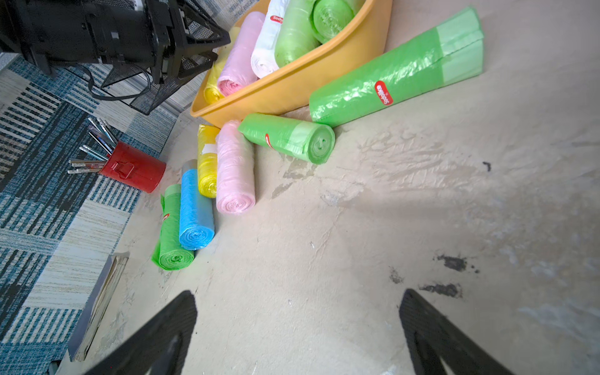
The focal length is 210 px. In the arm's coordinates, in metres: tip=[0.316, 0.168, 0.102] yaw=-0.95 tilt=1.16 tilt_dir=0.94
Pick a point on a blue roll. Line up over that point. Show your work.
Blue roll: pixel (197, 220)
Going straight down, the gripper lands at: (368, 320)
Offset right in the picture ≈ -0.212 m
Offset up in the picture ≈ 0.117 m
Picture right, in the arm's axes = (cos(yaw), sin(yaw)) = (cos(-0.95), sin(-0.95)) = (0.582, -0.813)
Picture up, in the arm's axes = (-sin(yaw), cos(yaw)) = (0.813, 0.582)
Move = offset right * picture right + offset up * picture up = -0.212 * (0.582, -0.813) + 0.117 * (0.813, 0.582) = (-0.028, 0.240) m
New position = tip + move = (0.316, 0.168) + (-0.028, 0.240) = (0.288, 0.408) m
Length of the move = sqrt((-0.028)^2 + 0.240^2) = 0.242 m
Lined up before the move (within 0.02 m)? 0.242 >= 0.02, so no
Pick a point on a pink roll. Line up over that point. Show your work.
Pink roll: pixel (236, 198)
Going straight down, the gripper lands at: (368, 320)
Offset right in the picture ≈ -0.137 m
Offset up in the picture ≈ 0.127 m
Picture right, in the arm's axes = (cos(yaw), sin(yaw)) = (cos(-0.95), sin(-0.95)) = (0.582, -0.813)
Picture up, in the arm's axes = (-sin(yaw), cos(yaw)) = (0.813, 0.582)
Move = offset right * picture right + offset up * picture up = -0.137 * (0.582, -0.813) + 0.127 * (0.813, 0.582) = (0.024, 0.185) m
New position = tip + move = (0.316, 0.168) + (0.024, 0.185) = (0.340, 0.353) m
Length of the move = sqrt(0.024^2 + 0.185^2) = 0.187 m
Lined up before the move (within 0.02 m)? 0.187 >= 0.02, so no
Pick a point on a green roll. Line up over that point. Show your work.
Green roll: pixel (305, 139)
Going straight down, the gripper lands at: (368, 320)
Offset right in the picture ≈ -0.023 m
Offset up in the picture ≈ 0.150 m
Picture right, in the arm's axes = (cos(yaw), sin(yaw)) = (cos(-0.95), sin(-0.95)) = (0.582, -0.813)
Picture up, in the arm's axes = (-sin(yaw), cos(yaw)) = (0.813, 0.582)
Move = offset right * picture right + offset up * picture up = -0.023 * (0.582, -0.813) + 0.150 * (0.813, 0.582) = (0.109, 0.106) m
New position = tip + move = (0.316, 0.168) + (0.109, 0.106) = (0.425, 0.274) m
Length of the move = sqrt(0.109^2 + 0.106^2) = 0.152 m
Lined up before the move (within 0.02 m)? 0.152 >= 0.02, so no
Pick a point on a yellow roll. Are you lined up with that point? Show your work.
Yellow roll: pixel (213, 95)
Going straight down, the gripper lands at: (368, 320)
Offset right in the picture ≈ -0.163 m
Offset up in the picture ≈ 0.284 m
Picture right, in the arm's axes = (cos(yaw), sin(yaw)) = (cos(-0.95), sin(-0.95)) = (0.582, -0.813)
Picture up, in the arm's axes = (-sin(yaw), cos(yaw)) = (0.813, 0.582)
Move = offset right * picture right + offset up * picture up = -0.163 * (0.582, -0.813) + 0.284 * (0.813, 0.582) = (0.136, 0.298) m
New position = tip + move = (0.316, 0.168) + (0.136, 0.298) = (0.452, 0.466) m
Length of the move = sqrt(0.136^2 + 0.298^2) = 0.328 m
Lined up (within 0.02 m)? 0.328 >= 0.02, so no
